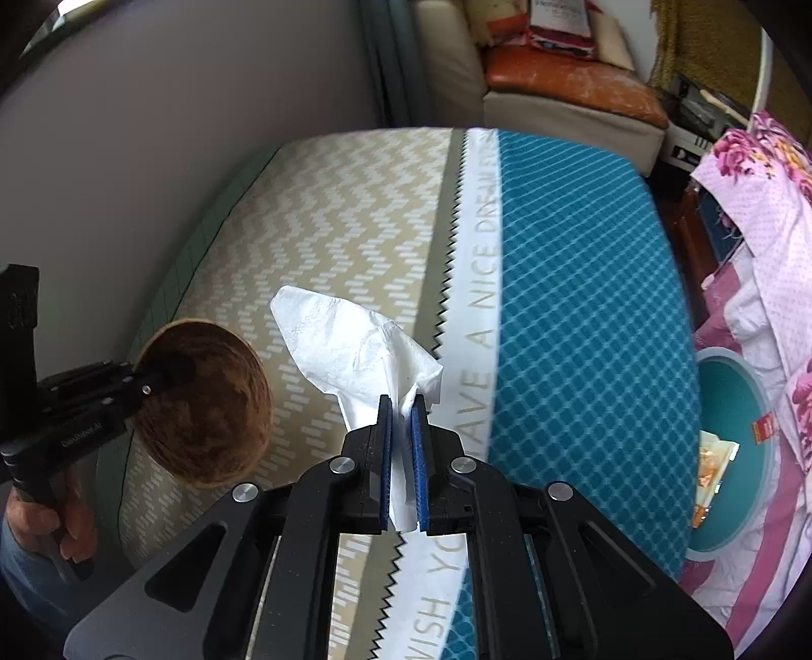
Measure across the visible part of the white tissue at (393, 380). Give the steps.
Actual size ≈ 5.0 cm
Endpoints: (341, 412), (432, 357)
Size in pixels = √((432 - 341)² + (412 - 357)²) = 106 px
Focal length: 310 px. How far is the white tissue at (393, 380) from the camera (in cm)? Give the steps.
Depth = focal length × actual size / size in pixels = 310 × 5.0 / 106 = 14.6 cm
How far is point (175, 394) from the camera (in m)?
0.163
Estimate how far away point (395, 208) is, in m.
0.291
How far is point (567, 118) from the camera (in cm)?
70.6
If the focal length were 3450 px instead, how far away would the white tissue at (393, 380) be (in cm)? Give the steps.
Depth = focal length × actual size / size in pixels = 3450 × 5.0 / 106 = 162.7 cm
